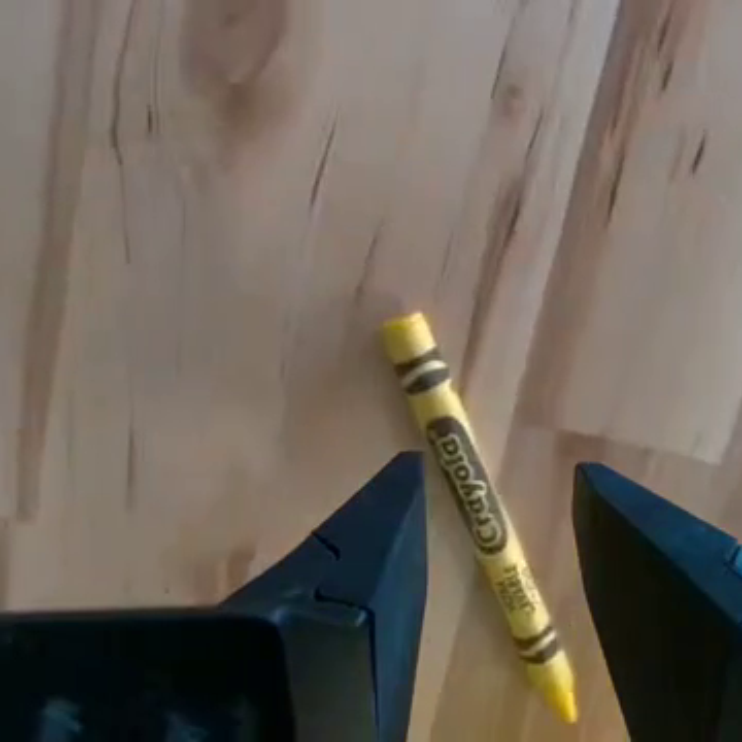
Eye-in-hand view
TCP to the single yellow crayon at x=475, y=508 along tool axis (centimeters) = 1.9
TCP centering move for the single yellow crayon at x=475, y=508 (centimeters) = 0.6 to the left; 1.6 down
